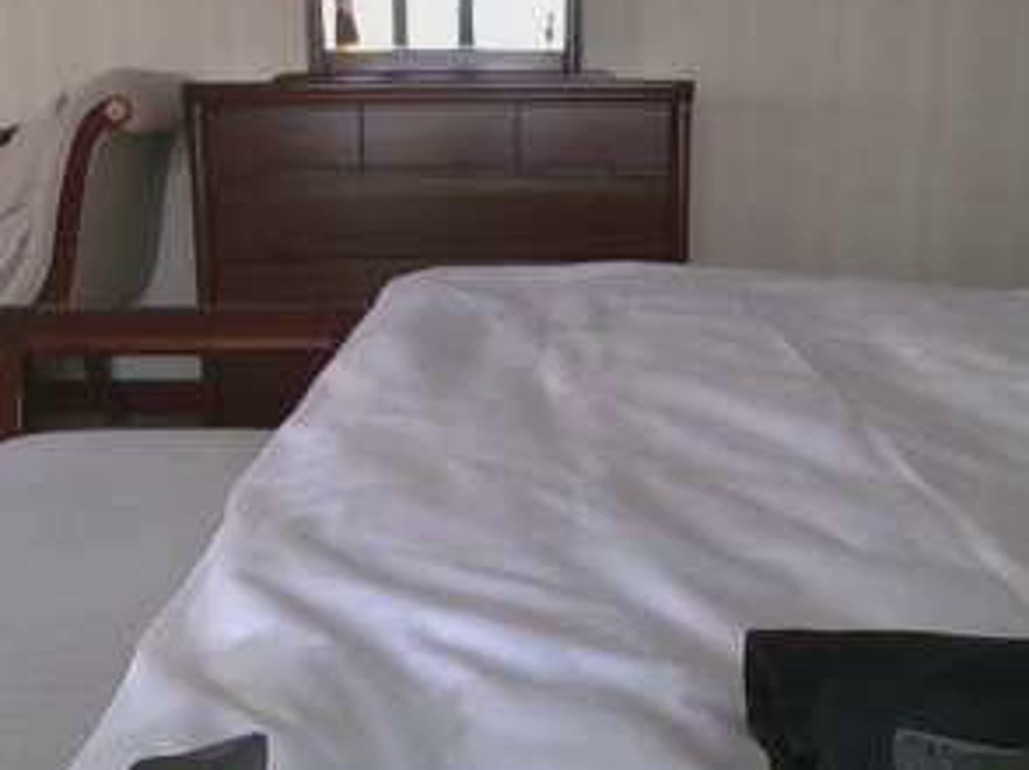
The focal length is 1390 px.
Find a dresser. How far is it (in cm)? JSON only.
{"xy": [337, 183], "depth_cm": 319.7}
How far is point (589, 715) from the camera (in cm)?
52.3
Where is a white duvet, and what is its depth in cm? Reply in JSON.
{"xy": [477, 593], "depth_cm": 65.5}
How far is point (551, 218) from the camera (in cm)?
321.4
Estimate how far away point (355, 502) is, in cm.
81.2
